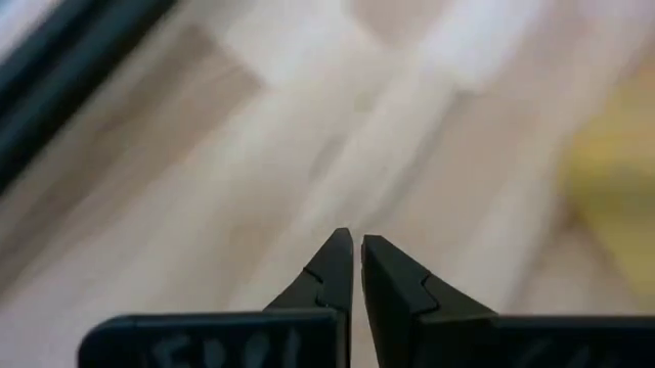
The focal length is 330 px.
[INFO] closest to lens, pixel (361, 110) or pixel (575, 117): pixel (361, 110)
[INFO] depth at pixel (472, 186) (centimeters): 18.3
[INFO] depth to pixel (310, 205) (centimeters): 15.8
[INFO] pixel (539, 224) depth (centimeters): 19.7
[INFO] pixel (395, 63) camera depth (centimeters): 16.9
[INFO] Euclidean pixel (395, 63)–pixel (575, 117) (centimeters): 12.5
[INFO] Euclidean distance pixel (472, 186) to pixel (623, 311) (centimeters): 14.7
